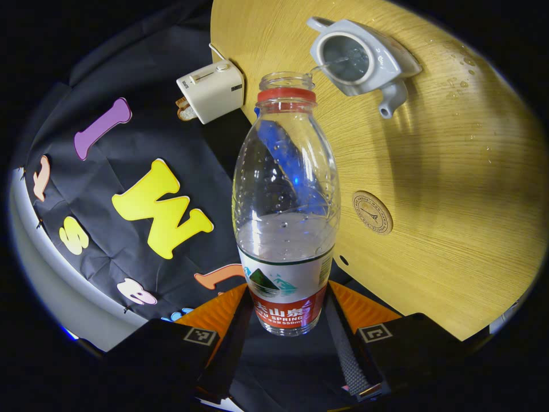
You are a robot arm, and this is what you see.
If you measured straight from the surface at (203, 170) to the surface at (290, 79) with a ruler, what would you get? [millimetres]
~575 millimetres.
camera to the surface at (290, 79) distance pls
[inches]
~3.0 inches.
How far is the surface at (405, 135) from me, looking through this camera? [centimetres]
~15.0 centimetres.
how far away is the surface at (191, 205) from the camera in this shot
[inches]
~24.1 inches.
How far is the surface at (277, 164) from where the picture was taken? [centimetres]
~8.3 centimetres.
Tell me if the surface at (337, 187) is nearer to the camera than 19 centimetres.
Yes.
